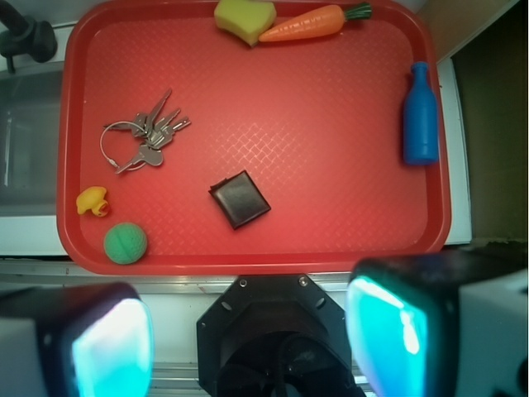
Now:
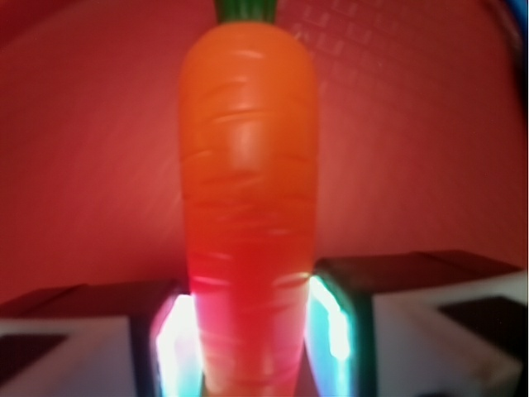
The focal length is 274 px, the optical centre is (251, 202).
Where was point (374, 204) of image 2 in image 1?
[324, 115]
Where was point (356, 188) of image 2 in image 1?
[319, 108]
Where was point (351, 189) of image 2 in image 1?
[318, 108]
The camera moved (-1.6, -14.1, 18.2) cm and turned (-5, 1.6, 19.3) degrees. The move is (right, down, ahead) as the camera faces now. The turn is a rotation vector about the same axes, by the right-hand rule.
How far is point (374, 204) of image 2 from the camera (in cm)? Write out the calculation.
In image 1: (324, 115)
Lens distortion: small
With the camera's turn undone = (324, 115) rotated by (5, -1.6, -19.3) degrees = (281, 70)
Shift in y = 70 − 204 = -134 px
Pixels from centre = 70 − 202 = -132 px
Depth = (focal length × move down − pixels from centre × move ahead) ÷ shift = (274 × (-14.1) − (-132) × 18.2) ÷ (-134) = (-3863.4 − (-2402.4)) ÷ (-134) = -1461 ÷ (-134) = 10.9 cm
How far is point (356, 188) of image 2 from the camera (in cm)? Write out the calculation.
In image 1: (319, 108)
Lens distortion: small
With the camera's turn undone = (319, 108) rotated by (5, -1.6, -19.3) degrees = (273, 65)
Shift in y = 65 − 188 = -123 px
Pixels from centre = 65 − 202 = -137 px
Depth = (focal length × move down − pixels from centre × move ahead) ÷ shift = (274 × (-14.1) − (-137) × 18.2) ÷ (-123) = (-3863.4 − (-2493.4)) ÷ (-123) = -1370 ÷ (-123) = 11.1 cm
